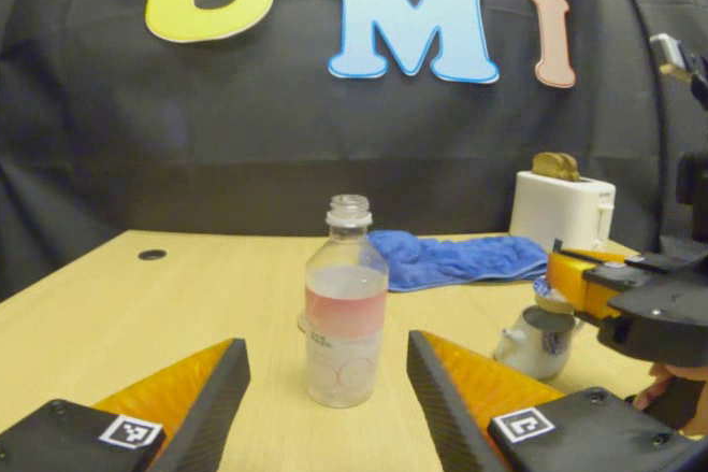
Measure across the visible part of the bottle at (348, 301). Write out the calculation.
True size ≈ 6.1 cm
Endpoints: (304, 297), (384, 306)
Apparent size = √((384 − 304)² + (306 − 297)²) = 81 px
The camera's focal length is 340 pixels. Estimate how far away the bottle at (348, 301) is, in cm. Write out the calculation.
Depth = focal length × true size / apparent size = 340 × 6.1 / 81 = 25.6 cm
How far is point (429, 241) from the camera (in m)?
0.595
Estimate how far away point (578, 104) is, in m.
0.693
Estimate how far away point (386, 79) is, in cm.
68.2
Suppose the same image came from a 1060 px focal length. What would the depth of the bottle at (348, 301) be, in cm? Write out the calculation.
Depth = focal length × true size / apparent size = 1060 × 6.1 / 81 = 79.8 cm
